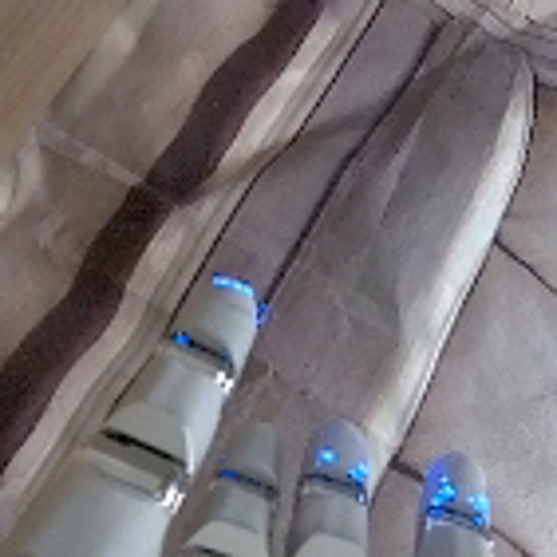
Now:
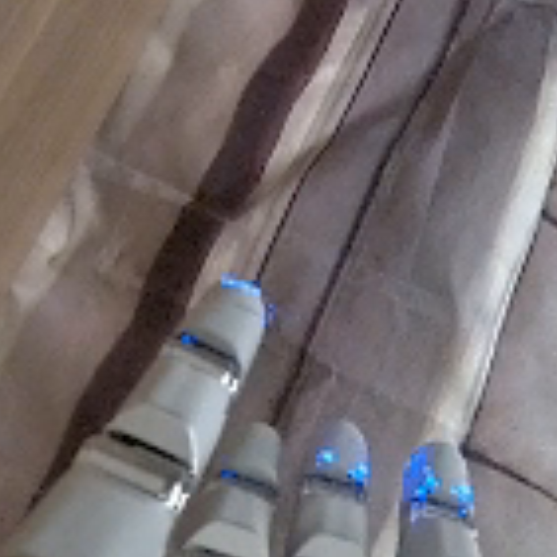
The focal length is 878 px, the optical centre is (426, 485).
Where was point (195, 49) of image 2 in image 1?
[160, 35]
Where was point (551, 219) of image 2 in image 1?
[502, 247]
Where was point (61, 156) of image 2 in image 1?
[8, 118]
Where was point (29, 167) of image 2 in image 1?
out of view
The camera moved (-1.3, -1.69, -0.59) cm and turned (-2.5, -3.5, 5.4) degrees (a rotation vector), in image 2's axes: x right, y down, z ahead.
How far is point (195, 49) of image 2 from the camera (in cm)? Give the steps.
Match in image 1: (160, 35)
Lens distortion: small, but non-square pixels can throw off triangulation
Estimated depth: about 62.3 cm
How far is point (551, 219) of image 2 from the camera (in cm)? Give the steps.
Match in image 1: (502, 247)
Lens distortion: small, but non-square pixels can throw off triangulation
Estimated depth: about 64.9 cm
